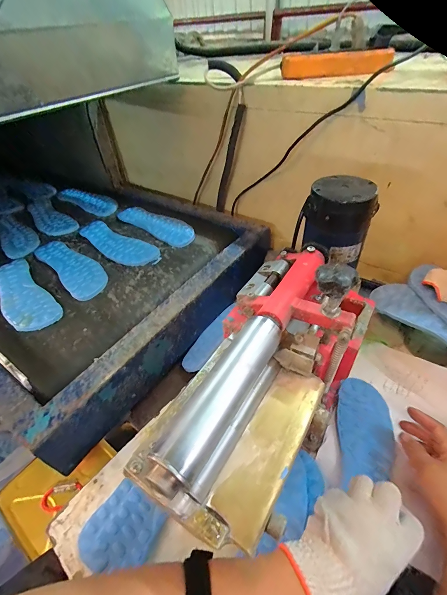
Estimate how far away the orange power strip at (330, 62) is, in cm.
53.2
